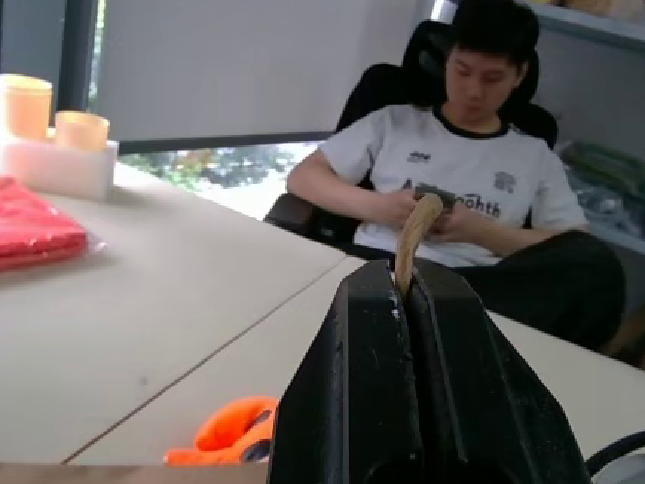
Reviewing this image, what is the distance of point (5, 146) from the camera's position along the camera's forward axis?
675 mm

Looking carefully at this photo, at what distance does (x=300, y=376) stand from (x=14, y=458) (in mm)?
309

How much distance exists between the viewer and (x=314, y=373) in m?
0.069

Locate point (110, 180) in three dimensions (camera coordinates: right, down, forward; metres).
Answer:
(-0.257, -0.075, 0.719)

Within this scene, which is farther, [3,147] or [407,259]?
[3,147]

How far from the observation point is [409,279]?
85 mm

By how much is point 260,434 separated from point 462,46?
0.780 m

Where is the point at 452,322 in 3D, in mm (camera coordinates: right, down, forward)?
(16, 10, 71)

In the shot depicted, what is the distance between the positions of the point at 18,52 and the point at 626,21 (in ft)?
3.348

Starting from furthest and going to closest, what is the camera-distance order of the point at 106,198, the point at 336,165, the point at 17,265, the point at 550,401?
the point at 336,165
the point at 106,198
the point at 17,265
the point at 550,401

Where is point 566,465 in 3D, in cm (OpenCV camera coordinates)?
(2.5, 2.3, 5.9)

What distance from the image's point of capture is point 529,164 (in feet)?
3.215

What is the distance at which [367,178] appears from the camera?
1029 millimetres

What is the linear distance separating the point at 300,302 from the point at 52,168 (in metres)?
0.337

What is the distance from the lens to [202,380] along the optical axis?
42.8cm

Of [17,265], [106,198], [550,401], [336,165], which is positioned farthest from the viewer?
[336,165]

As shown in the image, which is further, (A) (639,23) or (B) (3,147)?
(A) (639,23)

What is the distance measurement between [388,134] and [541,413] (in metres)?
0.972

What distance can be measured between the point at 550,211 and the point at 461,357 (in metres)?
0.985

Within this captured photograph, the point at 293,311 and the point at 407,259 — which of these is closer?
the point at 407,259

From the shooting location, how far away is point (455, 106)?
96.4 centimetres

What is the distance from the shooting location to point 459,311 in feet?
0.241

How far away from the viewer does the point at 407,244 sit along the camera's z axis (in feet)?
0.300
